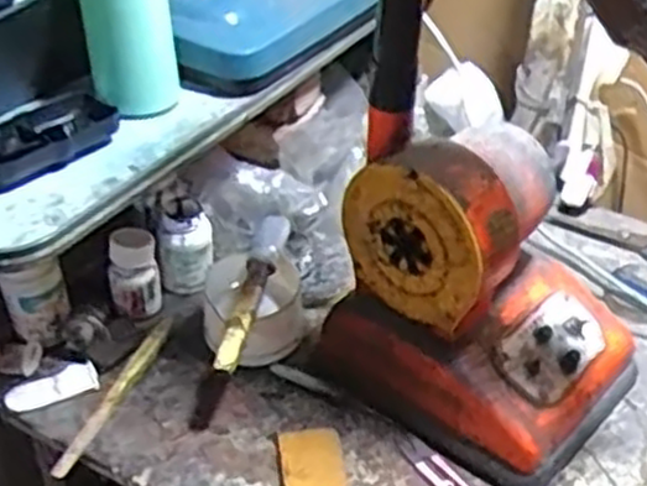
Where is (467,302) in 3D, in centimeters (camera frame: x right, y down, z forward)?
(10.7, 4.4, 64.5)

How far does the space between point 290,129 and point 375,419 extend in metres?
0.309

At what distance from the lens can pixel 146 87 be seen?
77.2cm

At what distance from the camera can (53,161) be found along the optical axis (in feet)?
2.202

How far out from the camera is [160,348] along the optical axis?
79.7cm

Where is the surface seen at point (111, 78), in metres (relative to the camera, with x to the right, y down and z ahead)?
(-0.174, -0.135, 0.771)

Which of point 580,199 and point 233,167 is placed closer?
point 233,167

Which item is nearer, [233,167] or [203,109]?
[203,109]

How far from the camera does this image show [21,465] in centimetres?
88.9

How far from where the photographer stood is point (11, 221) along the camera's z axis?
0.643 meters

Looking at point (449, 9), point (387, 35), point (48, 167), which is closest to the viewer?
point (387, 35)

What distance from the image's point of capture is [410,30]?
24.41 inches

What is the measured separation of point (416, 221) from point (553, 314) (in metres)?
0.168

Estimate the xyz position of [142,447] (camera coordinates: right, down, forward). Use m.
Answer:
(-0.145, 0.166, 0.720)

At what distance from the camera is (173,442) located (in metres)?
0.723

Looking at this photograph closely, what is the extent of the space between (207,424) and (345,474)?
126 millimetres

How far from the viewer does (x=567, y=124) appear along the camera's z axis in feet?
3.091

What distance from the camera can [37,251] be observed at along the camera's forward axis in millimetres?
620

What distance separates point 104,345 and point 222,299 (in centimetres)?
11.0

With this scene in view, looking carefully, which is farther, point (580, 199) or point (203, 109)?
point (580, 199)

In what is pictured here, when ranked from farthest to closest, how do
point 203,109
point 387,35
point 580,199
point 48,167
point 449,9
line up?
point 449,9
point 580,199
point 203,109
point 48,167
point 387,35

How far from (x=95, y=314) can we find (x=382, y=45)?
0.355 metres

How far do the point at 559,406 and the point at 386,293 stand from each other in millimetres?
166
